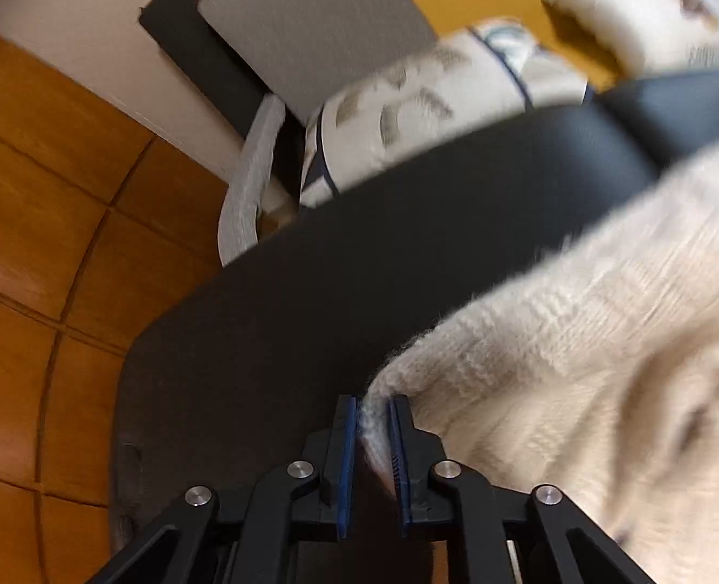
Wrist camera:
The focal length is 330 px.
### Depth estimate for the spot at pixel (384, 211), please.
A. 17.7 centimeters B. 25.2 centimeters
B.

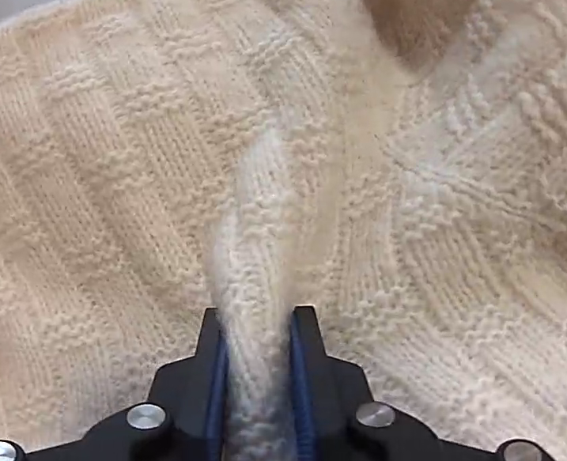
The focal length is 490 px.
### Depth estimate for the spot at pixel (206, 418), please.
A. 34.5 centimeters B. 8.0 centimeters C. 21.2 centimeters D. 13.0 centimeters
B.

